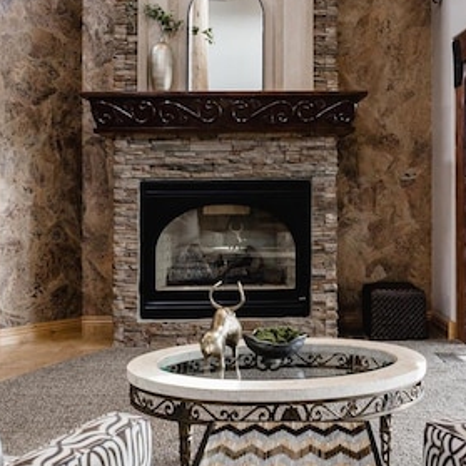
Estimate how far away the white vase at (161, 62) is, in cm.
509.4
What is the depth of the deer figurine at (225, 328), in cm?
267.2
